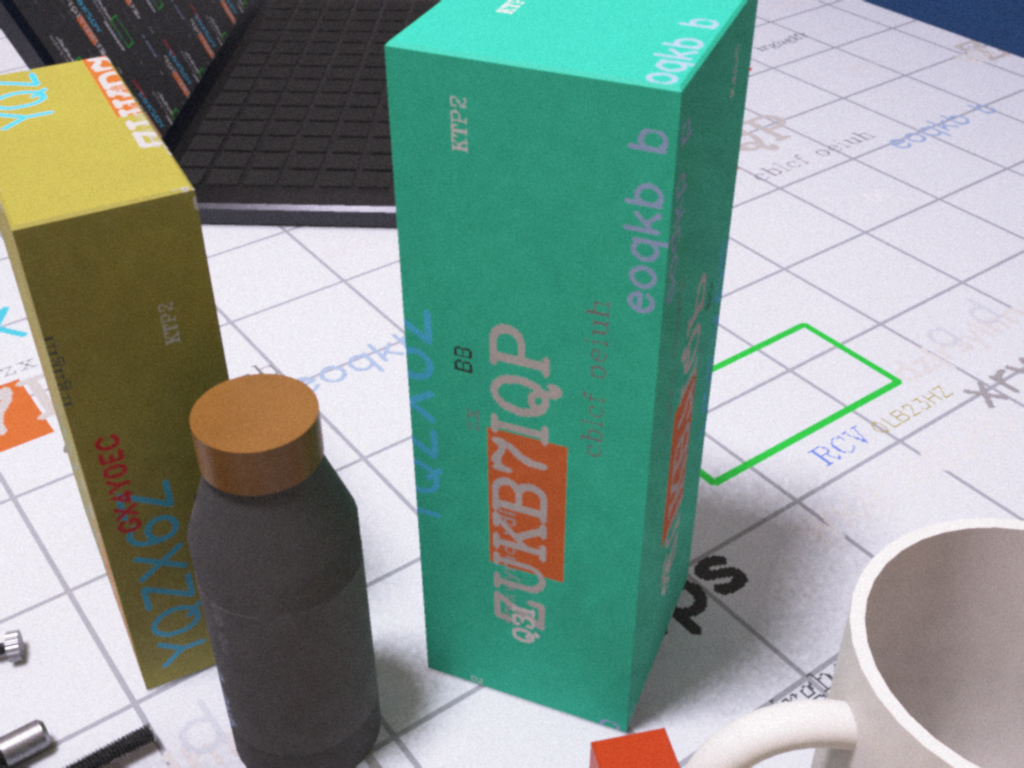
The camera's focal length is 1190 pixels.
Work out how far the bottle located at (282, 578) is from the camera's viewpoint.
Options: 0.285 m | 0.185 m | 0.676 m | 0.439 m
0.285 m

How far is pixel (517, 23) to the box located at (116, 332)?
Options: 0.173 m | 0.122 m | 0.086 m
0.122 m

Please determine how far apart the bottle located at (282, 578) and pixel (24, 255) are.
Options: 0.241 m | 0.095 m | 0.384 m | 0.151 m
0.095 m

